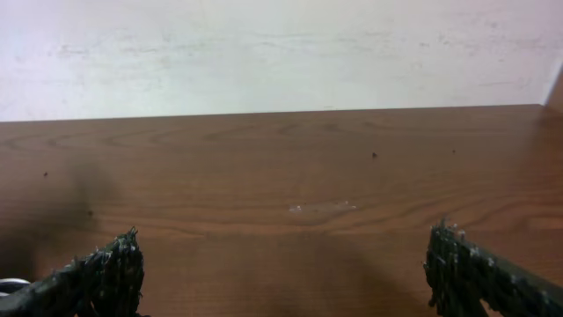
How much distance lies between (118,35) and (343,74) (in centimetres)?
43.9

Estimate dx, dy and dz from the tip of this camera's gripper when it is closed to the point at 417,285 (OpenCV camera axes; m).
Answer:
(0.126, 0.082, 0.163)

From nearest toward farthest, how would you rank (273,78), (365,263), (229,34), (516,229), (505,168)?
(365,263)
(516,229)
(505,168)
(229,34)
(273,78)

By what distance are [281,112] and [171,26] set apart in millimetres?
263

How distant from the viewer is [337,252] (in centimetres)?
29.3

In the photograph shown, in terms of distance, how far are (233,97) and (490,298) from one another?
1.878 ft

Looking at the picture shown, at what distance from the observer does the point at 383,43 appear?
545mm

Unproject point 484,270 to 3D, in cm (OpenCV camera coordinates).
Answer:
(5.0, 2.8, 6.9)

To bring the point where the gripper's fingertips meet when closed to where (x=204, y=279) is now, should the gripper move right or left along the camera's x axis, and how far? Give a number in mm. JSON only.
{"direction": "left", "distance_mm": 71}

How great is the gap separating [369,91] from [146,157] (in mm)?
446

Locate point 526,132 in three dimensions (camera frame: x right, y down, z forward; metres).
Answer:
(0.427, -0.042, 0.486)

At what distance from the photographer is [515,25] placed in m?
0.533

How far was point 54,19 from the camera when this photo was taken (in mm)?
519

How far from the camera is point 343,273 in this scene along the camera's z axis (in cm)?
27.2

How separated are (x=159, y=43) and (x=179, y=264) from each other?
43.1 centimetres

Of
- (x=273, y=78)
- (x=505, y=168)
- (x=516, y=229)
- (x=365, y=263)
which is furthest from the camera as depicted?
(x=273, y=78)

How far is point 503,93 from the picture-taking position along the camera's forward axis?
1.968 ft

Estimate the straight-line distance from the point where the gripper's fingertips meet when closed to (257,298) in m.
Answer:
0.185

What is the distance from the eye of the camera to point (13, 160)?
1.583ft

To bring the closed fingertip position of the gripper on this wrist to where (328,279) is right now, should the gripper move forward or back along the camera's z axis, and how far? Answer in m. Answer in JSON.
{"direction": "forward", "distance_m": 0.172}

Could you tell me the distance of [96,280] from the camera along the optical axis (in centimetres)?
7.5

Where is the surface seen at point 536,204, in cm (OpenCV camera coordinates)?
(30.6, 5.7, 33.6)

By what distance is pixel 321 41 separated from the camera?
21.32 inches

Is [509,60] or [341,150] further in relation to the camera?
[509,60]

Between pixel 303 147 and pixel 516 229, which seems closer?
pixel 516 229

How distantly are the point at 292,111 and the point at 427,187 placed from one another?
0.320 metres
